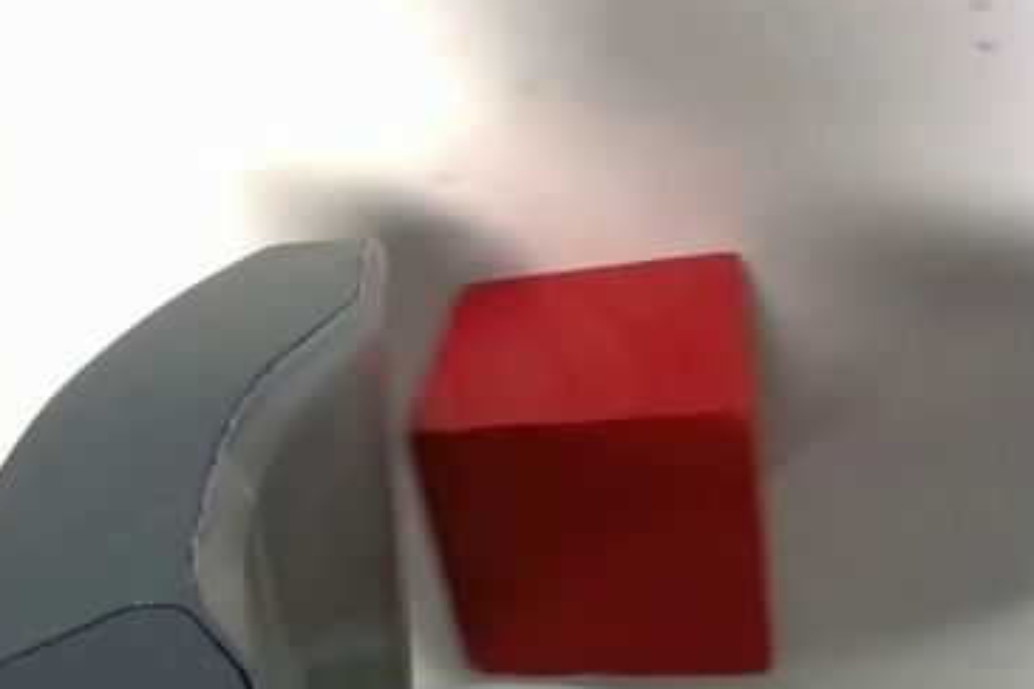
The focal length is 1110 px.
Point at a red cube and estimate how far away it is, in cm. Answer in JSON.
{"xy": [584, 429], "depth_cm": 12.5}
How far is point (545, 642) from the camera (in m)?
0.14
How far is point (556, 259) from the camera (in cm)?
15.9
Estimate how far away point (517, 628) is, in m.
0.14
